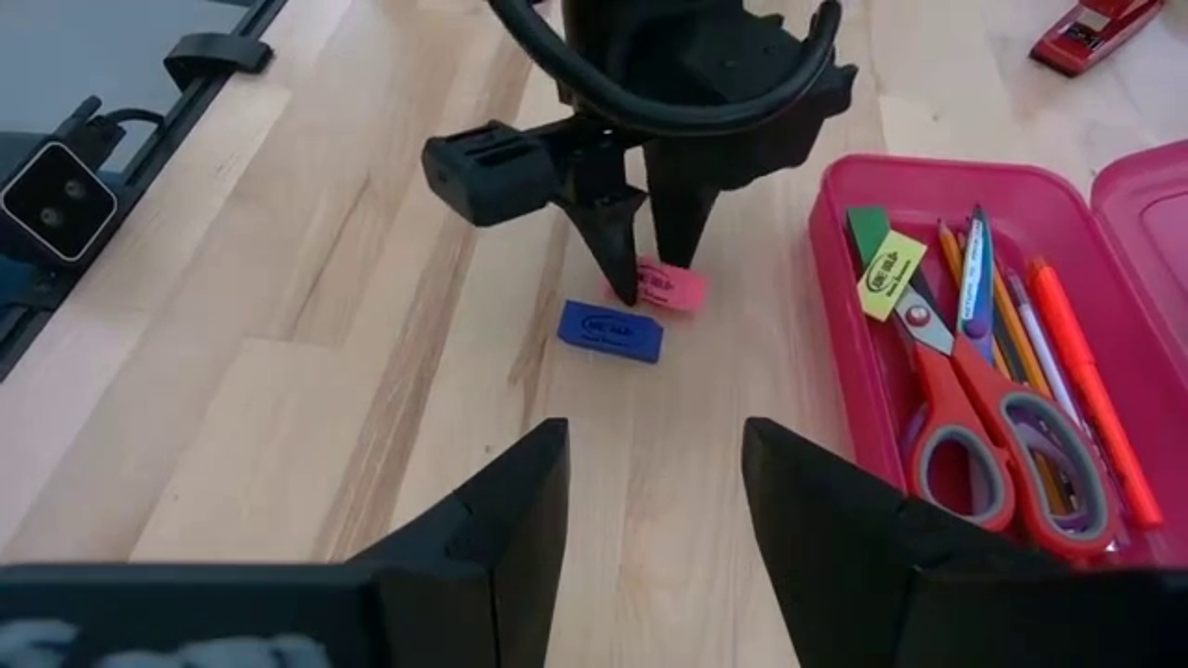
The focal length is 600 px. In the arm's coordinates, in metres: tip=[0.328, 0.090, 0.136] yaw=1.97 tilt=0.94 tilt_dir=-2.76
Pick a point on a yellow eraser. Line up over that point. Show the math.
Yellow eraser: at (893, 266)
Where the gripper would land: (613, 593)
Offset right in the picture ≈ 0.140 m
Offset up in the picture ≈ 0.150 m
Picture right, in the arm's axes = (cos(yaw), sin(yaw)) = (cos(1.97), sin(1.97)) = (-0.389, 0.921)
Picture up, in the arm's axes = (-sin(yaw), cos(yaw)) = (-0.921, -0.389)
Move = offset right * picture right + offset up * picture up = 0.140 * (-0.389, 0.921) + 0.150 * (-0.921, -0.389) = (-0.193, 0.071) m
New position = tip + move = (0.328, 0.090) + (-0.193, 0.071) = (0.135, 0.161) m
Distance to move = sqrt((-0.193)^2 + 0.071^2) = 0.206 m
Lined up already (within 0.02 m)? 0.206 >= 0.02, so no
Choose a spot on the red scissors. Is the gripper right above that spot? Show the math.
Red scissors: at (988, 416)
Where the gripper would land: (613, 593)
Offset right in the picture ≈ 0.159 m
Offset up in the picture ≈ 0.068 m
Picture right, in the arm's axes = (cos(yaw), sin(yaw)) = (cos(1.97), sin(1.97)) = (-0.389, 0.921)
Picture up, in the arm's axes = (-sin(yaw), cos(yaw)) = (-0.921, -0.389)
Move = offset right * picture right + offset up * picture up = 0.159 * (-0.389, 0.921) + 0.068 * (-0.921, -0.389) = (-0.124, 0.120) m
New position = tip + move = (0.328, 0.090) + (-0.124, 0.120) = (0.204, 0.210) m
Distance to move = sqrt((-0.124)^2 + 0.120^2) = 0.173 m
Lined up (within 0.02 m)? 0.173 >= 0.02, so no
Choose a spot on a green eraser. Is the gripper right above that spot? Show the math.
Green eraser: at (867, 216)
Where the gripper would land: (613, 593)
Offset right in the picture ≈ 0.140 m
Offset up in the picture ≈ 0.192 m
Picture right, in the arm's axes = (cos(yaw), sin(yaw)) = (cos(1.97), sin(1.97)) = (-0.389, 0.921)
Picture up, in the arm's axes = (-sin(yaw), cos(yaw)) = (-0.921, -0.389)
Move = offset right * picture right + offset up * picture up = 0.140 * (-0.389, 0.921) + 0.192 * (-0.921, -0.389) = (-0.231, 0.054) m
New position = tip + move = (0.328, 0.090) + (-0.231, 0.054) = (0.097, 0.144) m
Distance to move = sqrt((-0.231)^2 + 0.054^2) = 0.237 m
Lined up (within 0.02 m)? 0.237 >= 0.02, so no
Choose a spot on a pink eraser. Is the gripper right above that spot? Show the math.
Pink eraser: at (671, 284)
Where the gripper would land: (613, 593)
Offset right in the picture ≈ 0.029 m
Offset up in the picture ≈ 0.147 m
Picture right, in the arm's axes = (cos(yaw), sin(yaw)) = (cos(1.97), sin(1.97)) = (-0.389, 0.921)
Picture up, in the arm's axes = (-sin(yaw), cos(yaw)) = (-0.921, -0.389)
Move = offset right * picture right + offset up * picture up = 0.029 * (-0.389, 0.921) + 0.147 * (-0.921, -0.389) = (-0.147, -0.030) m
New position = tip + move = (0.328, 0.090) + (-0.147, -0.030) = (0.181, 0.060) m
Distance to move = sqrt((-0.147)^2 + (-0.030)^2) = 0.150 m
Lined up (within 0.02 m)? 0.150 >= 0.02, so no
